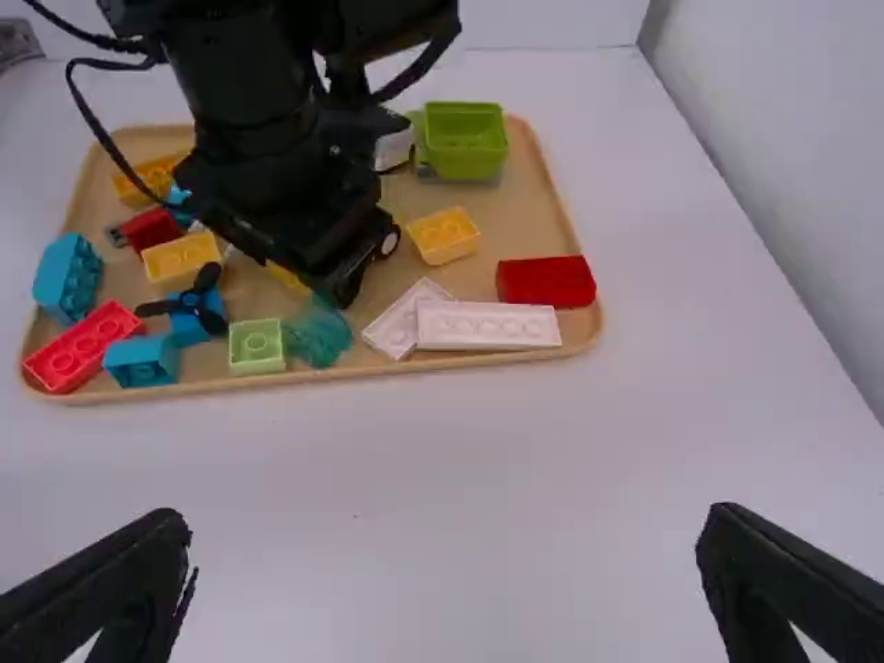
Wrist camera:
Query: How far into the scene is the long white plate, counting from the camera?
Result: 36.0 cm.
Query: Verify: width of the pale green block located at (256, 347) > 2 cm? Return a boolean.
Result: True
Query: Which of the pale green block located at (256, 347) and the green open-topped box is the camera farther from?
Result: The green open-topped box.
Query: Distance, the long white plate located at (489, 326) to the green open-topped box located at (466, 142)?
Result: 19.0 cm.
